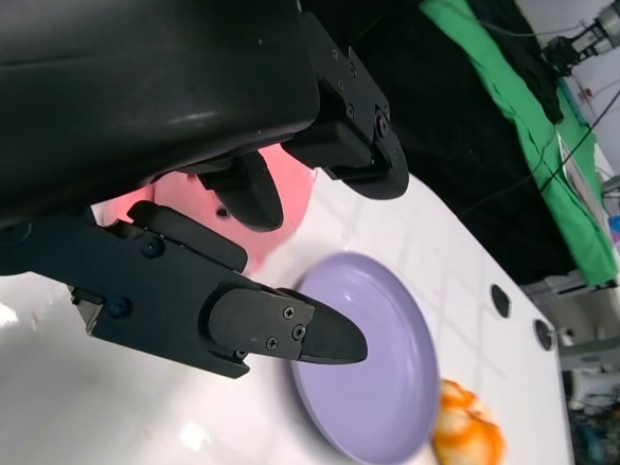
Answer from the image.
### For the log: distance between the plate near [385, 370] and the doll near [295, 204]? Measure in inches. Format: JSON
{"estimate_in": 8.6}

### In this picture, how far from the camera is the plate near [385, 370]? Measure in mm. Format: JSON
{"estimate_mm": 438}

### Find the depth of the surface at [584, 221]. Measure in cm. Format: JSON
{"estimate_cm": 94.9}

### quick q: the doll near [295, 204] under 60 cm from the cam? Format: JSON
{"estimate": true}

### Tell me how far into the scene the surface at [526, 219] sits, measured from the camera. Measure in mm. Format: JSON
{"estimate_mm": 986}

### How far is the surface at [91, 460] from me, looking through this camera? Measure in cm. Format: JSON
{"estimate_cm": 24.0}

